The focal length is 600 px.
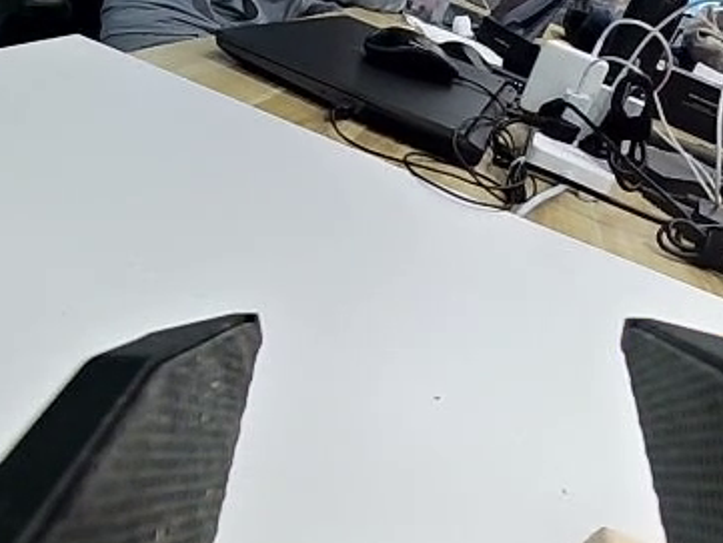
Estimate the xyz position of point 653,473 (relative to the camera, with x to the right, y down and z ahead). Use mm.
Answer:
(43, 30, 82)

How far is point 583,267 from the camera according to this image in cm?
42.8

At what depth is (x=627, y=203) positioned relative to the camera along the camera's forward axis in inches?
24.40

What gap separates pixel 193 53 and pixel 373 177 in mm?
252

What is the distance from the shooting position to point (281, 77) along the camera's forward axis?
1.918 feet

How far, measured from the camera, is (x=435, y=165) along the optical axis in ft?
1.785

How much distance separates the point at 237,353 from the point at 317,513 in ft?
0.387

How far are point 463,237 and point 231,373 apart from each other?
0.337 metres

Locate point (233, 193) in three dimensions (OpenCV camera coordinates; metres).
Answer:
(-0.072, -0.044, 0.369)

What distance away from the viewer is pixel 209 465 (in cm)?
8.4

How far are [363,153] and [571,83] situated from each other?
344 mm

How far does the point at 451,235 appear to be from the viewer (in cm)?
40.8

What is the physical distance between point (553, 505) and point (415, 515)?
0.193 ft

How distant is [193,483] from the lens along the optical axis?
0.257ft

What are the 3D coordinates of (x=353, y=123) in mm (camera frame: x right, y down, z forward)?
(-6, -136, 577)

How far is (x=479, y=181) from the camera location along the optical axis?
53.8cm

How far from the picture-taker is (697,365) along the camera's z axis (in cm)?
6.8
